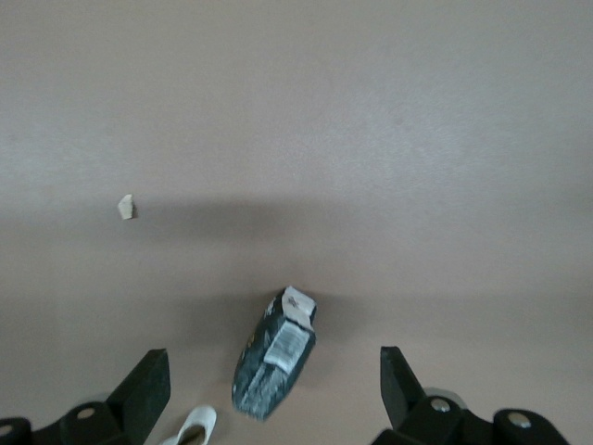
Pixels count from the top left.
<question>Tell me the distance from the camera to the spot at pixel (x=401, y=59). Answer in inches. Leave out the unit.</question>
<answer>9.4</answer>
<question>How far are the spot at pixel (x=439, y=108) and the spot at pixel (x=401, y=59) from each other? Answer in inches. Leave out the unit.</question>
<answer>1.6</answer>
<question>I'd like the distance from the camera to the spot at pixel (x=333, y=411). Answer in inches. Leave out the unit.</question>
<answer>10.7</answer>
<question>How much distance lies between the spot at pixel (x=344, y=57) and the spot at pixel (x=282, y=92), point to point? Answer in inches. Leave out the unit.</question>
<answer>1.9</answer>
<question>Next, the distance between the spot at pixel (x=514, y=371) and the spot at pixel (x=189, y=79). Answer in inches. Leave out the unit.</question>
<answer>12.4</answer>
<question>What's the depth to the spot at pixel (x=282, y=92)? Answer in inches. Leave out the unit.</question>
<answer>9.7</answer>
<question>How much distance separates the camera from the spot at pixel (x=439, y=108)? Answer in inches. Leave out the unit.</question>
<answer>9.5</answer>
